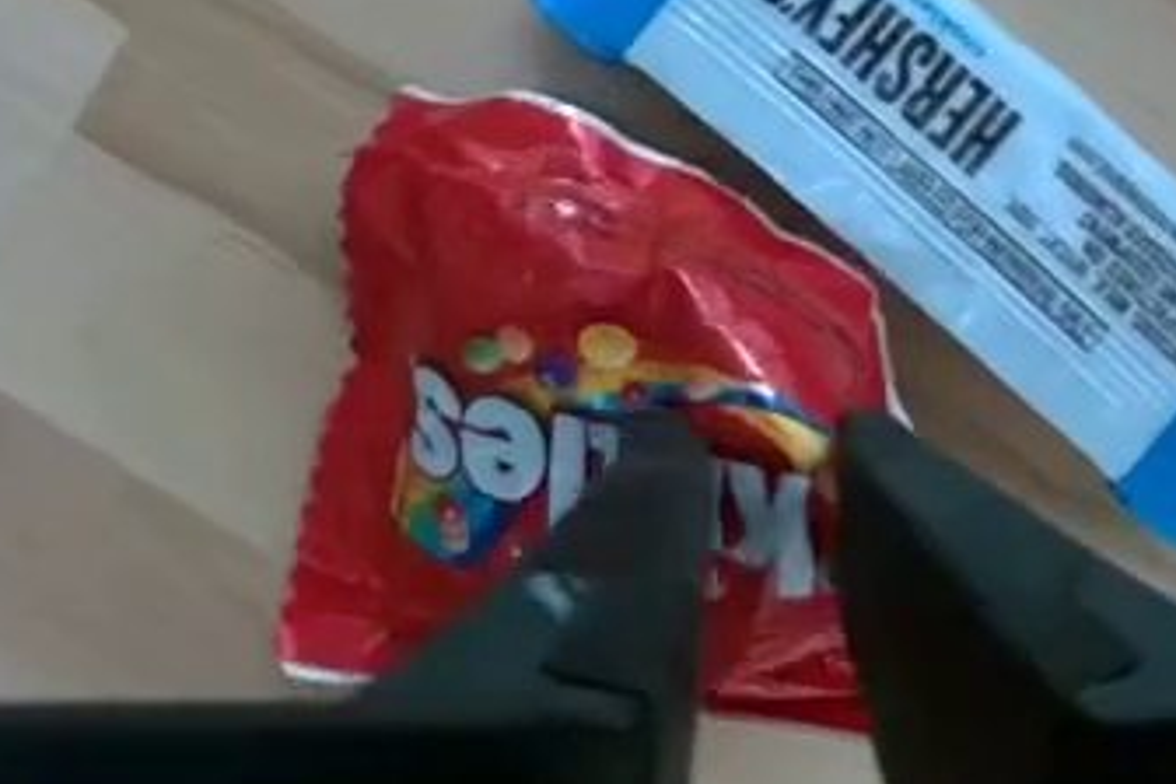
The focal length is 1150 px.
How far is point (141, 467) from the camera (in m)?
0.13
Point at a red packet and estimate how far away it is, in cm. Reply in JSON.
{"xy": [568, 442], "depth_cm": 10.8}
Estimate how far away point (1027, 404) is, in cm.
13.4
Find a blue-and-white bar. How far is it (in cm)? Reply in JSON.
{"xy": [953, 148], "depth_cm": 12.0}
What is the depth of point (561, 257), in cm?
10.7
